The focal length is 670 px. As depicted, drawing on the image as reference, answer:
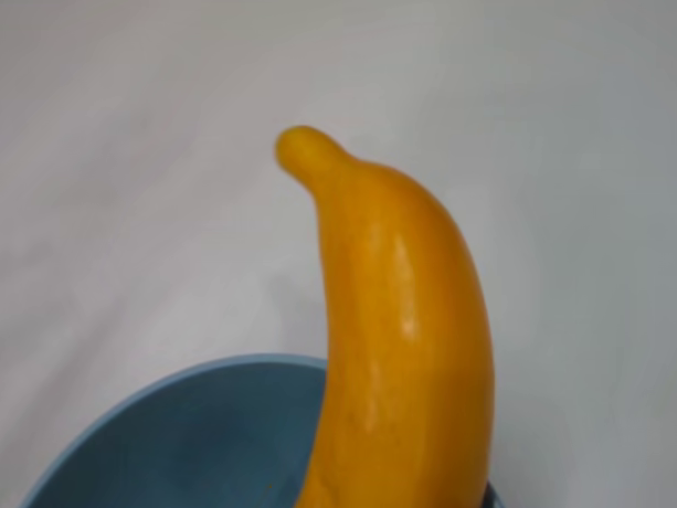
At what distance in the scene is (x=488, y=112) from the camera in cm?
37.9

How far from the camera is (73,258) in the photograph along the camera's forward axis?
418 mm

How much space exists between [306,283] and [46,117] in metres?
0.280

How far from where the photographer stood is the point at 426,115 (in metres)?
0.393

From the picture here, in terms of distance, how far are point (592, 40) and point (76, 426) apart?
1.153ft

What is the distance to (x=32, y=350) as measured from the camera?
1.273 ft

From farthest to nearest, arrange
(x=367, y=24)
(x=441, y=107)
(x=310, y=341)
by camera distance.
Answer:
1. (x=367, y=24)
2. (x=441, y=107)
3. (x=310, y=341)

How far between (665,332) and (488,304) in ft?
0.246

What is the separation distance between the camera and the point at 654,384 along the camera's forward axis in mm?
272

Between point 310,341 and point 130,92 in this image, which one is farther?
point 130,92

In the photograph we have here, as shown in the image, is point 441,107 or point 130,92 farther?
point 130,92

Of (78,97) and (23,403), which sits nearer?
(23,403)

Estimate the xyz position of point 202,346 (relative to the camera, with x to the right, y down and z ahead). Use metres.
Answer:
(-0.071, 0.049, 0.353)

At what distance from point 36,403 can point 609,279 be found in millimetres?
300

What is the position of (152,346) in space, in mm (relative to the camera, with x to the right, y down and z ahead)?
(-100, 50, 363)

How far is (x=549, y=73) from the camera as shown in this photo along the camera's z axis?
1.246 feet

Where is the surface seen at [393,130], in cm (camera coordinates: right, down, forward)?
(3.3, -7.3, 39.4)

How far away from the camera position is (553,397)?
282 mm

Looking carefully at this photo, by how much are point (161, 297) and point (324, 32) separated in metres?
0.216

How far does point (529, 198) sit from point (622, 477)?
141 millimetres

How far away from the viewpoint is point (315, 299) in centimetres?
34.7

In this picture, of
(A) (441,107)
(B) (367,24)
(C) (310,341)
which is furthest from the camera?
(B) (367,24)

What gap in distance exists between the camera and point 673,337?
0.280m
